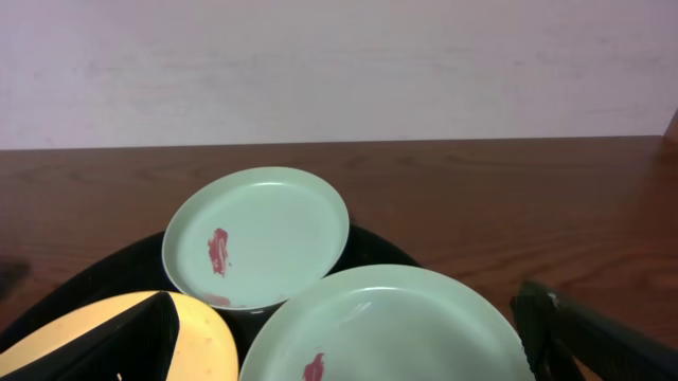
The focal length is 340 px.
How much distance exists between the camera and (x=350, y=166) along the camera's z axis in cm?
52.5

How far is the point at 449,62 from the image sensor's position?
536 mm

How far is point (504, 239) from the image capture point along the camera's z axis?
368 mm

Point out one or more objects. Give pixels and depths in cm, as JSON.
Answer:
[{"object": "round tray", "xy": [64, 291], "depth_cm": 30.6}]

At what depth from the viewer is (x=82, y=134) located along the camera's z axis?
59.8 cm

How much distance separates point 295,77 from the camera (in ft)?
1.80

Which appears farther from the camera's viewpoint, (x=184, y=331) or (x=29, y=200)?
(x=29, y=200)

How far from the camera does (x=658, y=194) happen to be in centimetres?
43.3

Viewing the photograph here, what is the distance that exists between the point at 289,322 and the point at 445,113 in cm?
44.9

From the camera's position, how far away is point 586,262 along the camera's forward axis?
1.097ft

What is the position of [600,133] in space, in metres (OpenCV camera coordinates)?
(0.462, -0.097, 0.595)

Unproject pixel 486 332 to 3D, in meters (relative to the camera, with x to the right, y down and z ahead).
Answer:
(0.106, 0.101, 0.240)

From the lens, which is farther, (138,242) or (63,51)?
(63,51)

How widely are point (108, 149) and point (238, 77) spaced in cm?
28.2

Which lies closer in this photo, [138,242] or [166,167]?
[138,242]

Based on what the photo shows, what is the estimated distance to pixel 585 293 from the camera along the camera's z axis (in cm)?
30.1

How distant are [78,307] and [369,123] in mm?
458

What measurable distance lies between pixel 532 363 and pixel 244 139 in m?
0.57
